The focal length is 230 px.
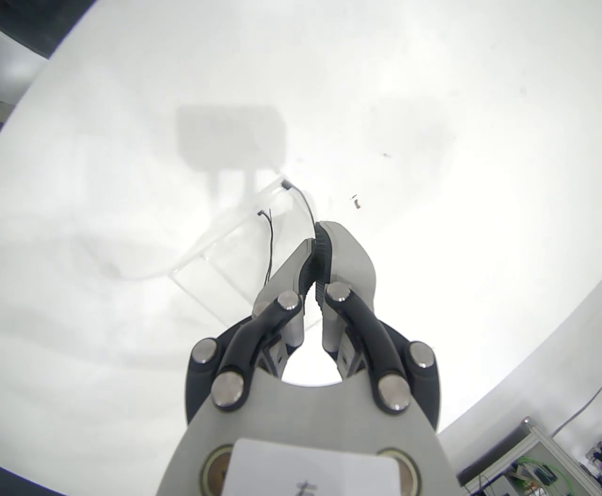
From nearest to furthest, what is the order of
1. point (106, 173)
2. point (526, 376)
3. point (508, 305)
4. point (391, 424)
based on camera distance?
point (391, 424) < point (106, 173) < point (508, 305) < point (526, 376)

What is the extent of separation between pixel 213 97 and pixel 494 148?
0.24m

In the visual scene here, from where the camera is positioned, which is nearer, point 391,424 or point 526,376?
point 391,424

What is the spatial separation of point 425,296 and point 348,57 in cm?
22.7

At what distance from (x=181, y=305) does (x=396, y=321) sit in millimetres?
210

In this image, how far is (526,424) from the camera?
2030 mm

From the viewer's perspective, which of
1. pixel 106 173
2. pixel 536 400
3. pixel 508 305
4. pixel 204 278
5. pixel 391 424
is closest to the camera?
pixel 391 424

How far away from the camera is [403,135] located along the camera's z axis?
176 mm

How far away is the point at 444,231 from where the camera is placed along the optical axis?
216 millimetres

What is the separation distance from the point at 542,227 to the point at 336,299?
300 mm

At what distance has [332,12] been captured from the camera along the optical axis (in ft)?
0.45

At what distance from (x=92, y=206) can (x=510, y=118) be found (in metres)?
0.34

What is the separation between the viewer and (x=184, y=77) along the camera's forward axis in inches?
5.19

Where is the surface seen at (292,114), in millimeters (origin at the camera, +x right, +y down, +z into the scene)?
(-12, -86, 153)

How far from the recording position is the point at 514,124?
19.5 cm

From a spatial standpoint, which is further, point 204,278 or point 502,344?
point 502,344

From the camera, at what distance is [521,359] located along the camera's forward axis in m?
0.33

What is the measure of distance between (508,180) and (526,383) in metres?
2.59

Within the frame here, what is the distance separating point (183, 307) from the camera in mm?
183

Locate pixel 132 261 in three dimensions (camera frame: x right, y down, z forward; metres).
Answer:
(-0.134, 0.018, 0.162)

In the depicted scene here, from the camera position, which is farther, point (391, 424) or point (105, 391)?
point (105, 391)

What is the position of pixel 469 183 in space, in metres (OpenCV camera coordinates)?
(0.146, -0.050, 0.205)

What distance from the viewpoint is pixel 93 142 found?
0.13 metres
